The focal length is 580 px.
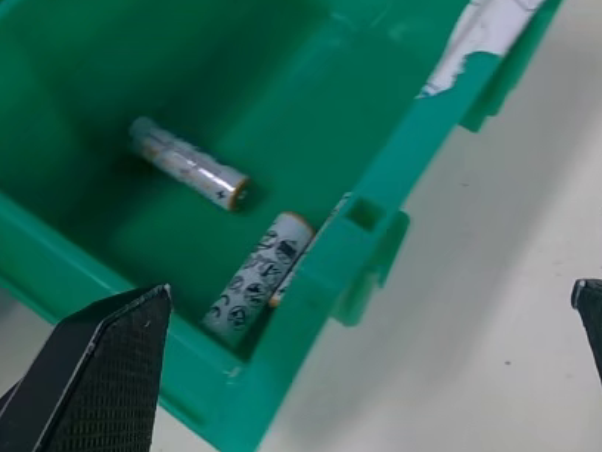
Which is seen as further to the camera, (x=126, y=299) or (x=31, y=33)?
(x=31, y=33)

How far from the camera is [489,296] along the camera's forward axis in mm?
216

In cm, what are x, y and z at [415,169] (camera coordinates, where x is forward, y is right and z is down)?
(15.1, 2.9, -1.4)

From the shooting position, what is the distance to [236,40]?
0.262 m

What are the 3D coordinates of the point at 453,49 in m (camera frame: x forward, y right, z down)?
(0.172, 0.044, -0.051)

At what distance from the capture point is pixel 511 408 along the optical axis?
198mm

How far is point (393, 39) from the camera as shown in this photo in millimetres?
267

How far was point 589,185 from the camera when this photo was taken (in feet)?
0.788

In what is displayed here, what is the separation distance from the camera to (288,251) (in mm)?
204

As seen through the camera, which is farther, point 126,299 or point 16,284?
point 16,284

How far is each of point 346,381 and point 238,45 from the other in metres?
0.153

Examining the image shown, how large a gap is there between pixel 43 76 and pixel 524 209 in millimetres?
180

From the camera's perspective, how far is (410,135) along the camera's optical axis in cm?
15.6

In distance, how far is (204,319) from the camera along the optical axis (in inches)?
7.73

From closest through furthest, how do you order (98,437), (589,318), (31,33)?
(98,437)
(589,318)
(31,33)

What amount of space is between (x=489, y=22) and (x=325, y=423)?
5.29 inches

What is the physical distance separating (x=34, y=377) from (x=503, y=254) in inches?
7.54

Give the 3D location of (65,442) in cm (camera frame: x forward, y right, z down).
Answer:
(6.1, -2.6, 2.3)

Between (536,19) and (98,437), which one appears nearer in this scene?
(98,437)

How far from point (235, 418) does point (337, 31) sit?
18.4 centimetres

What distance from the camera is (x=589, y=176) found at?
24.2cm

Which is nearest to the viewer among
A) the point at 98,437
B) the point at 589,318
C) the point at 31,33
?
the point at 98,437

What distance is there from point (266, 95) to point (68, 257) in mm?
120
